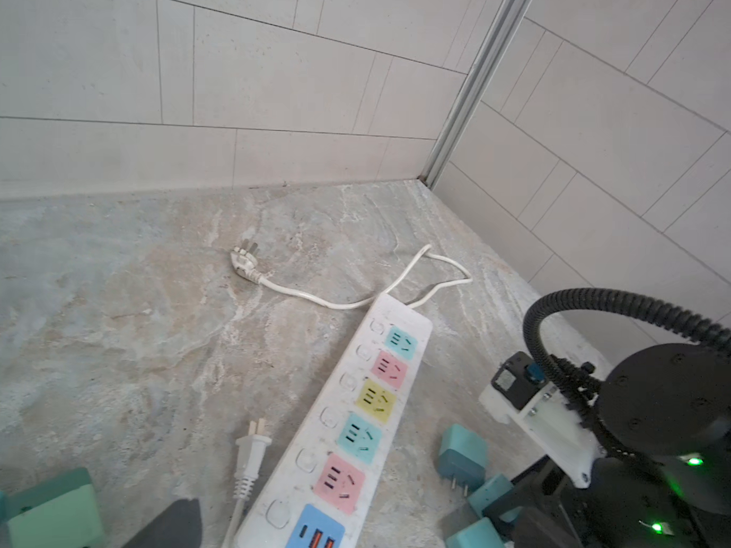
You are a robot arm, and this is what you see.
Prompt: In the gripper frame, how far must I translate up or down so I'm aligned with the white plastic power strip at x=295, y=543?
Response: down: 15.5 centimetres

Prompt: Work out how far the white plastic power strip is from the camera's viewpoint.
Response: ~24.2 centimetres

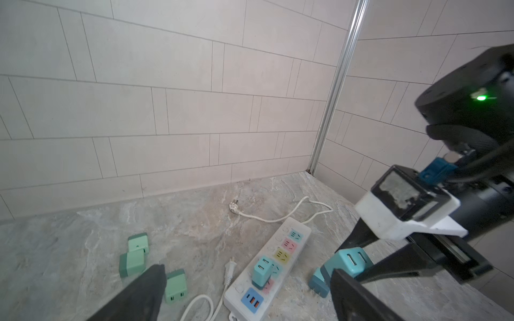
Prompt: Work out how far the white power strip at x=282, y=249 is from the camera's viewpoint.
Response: ~44.3 centimetres

